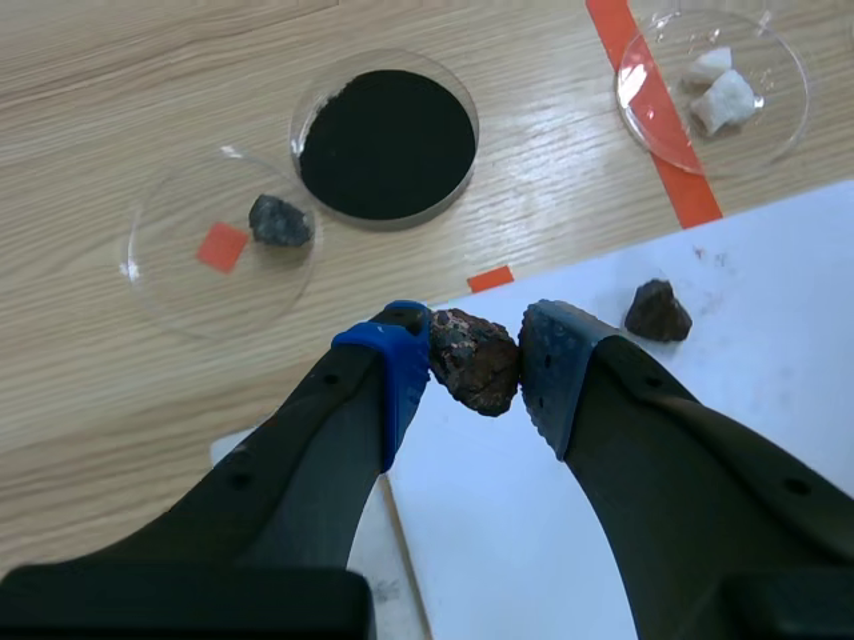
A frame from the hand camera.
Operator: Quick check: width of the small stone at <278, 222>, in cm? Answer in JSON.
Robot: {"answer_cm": 2.1}
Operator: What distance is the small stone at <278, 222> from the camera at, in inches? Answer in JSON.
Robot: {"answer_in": 9.1}
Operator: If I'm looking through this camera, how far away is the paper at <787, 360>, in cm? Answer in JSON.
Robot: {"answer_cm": 22.6}
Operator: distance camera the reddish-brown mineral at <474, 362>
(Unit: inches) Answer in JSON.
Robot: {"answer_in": 5.6}
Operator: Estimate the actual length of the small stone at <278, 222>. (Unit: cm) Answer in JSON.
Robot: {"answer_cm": 2.9}
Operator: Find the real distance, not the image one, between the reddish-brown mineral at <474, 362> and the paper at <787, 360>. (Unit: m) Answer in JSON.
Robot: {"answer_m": 0.166}
